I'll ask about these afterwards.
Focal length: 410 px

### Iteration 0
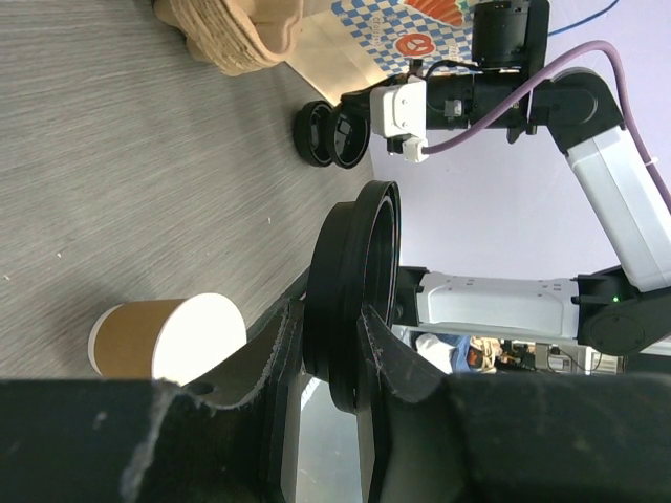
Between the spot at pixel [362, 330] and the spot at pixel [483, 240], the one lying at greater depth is the spot at pixel [483, 240].

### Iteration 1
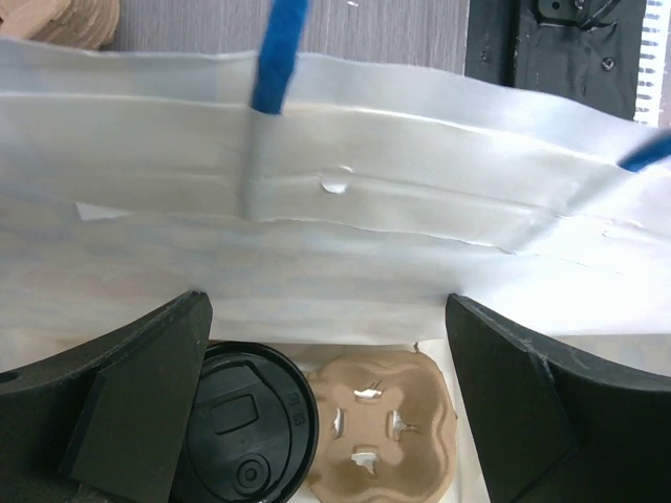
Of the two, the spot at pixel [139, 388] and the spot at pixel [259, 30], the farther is the spot at pixel [259, 30].
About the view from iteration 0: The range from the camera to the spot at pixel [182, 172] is 388 millimetres.
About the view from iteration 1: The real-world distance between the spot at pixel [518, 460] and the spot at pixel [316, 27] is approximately 335 millimetres.
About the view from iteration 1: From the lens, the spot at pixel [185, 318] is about 125 millimetres away.
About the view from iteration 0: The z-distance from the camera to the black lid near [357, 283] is 126 millimetres.
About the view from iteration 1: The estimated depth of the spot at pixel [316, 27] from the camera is 330 millimetres.
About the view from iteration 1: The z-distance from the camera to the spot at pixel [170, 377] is 114 millimetres.
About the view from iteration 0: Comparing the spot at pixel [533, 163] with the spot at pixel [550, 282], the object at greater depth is the spot at pixel [533, 163].
